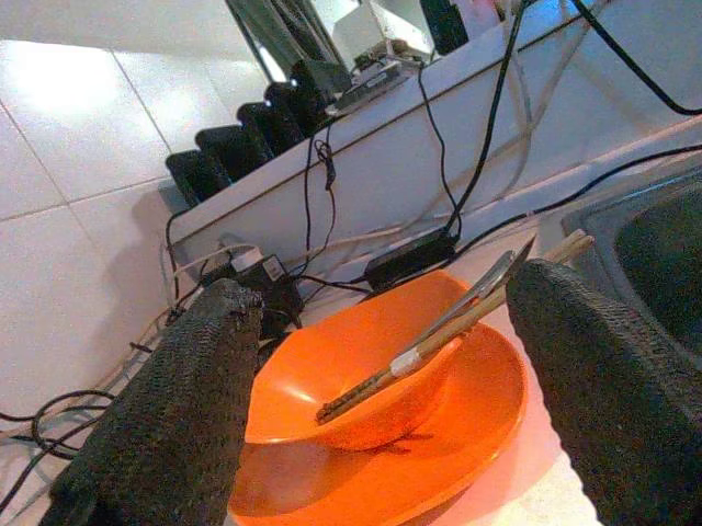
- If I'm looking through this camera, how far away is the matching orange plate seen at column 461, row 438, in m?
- 0.255 m
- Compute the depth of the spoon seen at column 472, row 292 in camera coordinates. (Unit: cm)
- 26.5 cm
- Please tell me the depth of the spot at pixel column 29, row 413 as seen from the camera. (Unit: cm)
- 54.6 cm
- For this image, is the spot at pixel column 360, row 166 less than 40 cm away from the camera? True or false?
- false
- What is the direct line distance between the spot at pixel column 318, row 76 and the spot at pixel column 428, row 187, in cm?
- 24.1 cm
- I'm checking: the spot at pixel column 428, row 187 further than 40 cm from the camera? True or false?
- true
